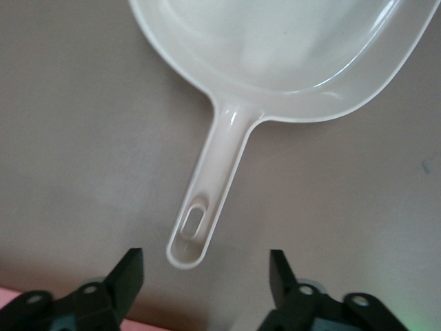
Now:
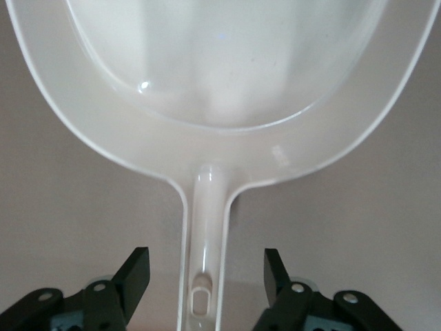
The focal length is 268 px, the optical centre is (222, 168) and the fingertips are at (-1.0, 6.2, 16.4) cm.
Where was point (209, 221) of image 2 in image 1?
[224, 148]
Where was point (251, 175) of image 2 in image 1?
[274, 112]
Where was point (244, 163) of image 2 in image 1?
[266, 103]
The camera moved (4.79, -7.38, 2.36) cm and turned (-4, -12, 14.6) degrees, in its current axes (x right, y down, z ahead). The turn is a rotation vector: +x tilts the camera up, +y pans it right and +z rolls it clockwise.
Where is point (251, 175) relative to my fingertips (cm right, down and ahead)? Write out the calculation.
Same point in image 1: (274, 112)
Lens distortion: small
Without the rotation = (274, 112) rotated by (4, 12, -14.6) degrees = (317, 68)
Parallax in y = 68 - 175 = -107 px
Pixels from centre = 68 - 168 = -100 px
Depth = (focal length * move down - pixels from centre * move ahead) / parallax = (268 * (-7.38) - (-100) * 2.36) / (-107) = (-1977.84 - (-236)) / (-107) = -1741.84 / (-107) = 16.3 cm
Right of the camera = (x - centre x) * depth / focal length = (251 - 222) * 16.3 / 268 = 1.8 cm
Down from the camera = (y - centre y) * depth / focal length = (175 - 168) * 16.3 / 268 = 0.4 cm
Offset = (right, down, depth) - fingertips = (1.8, 0.4, 16.3) - (-1.0, 6.2, 16.4) = (2.8, -5.8, -0.1) cm
Between the fingers? no
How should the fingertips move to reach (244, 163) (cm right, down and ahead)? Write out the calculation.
Same point in image 1: (266, 103)
Lens distortion: small
Without the rotation = (266, 103) rotated by (4, 12, -14.6) degrees = (305, 62)
Parallax in y = 62 - 163 = -101 px
Pixels from centre = 62 - 168 = -106 px
Depth = (focal length * move down - pixels from centre * move ahead) / parallax = (268 * (-7.38) - (-106) * 2.36) / (-101) = (-1977.84 - (-250.16)) / (-101) = -1727.68 / (-101) = 17.1 cm
Right of the camera = (x - centre x) * depth / focal length = (244 - 222) * 17.1 / 268 = 1.4 cm
Down from the camera = (y - centre y) * depth / focal length = (163 - 168) * 17.1 / 268 = -0.3 cm
Offset = (right, down, depth) - fingertips = (1.4, -0.3, 17.1) - (-1.0, 6.2, 16.4) = (2.4, -6.5, 0.7) cm
Between the fingers? no
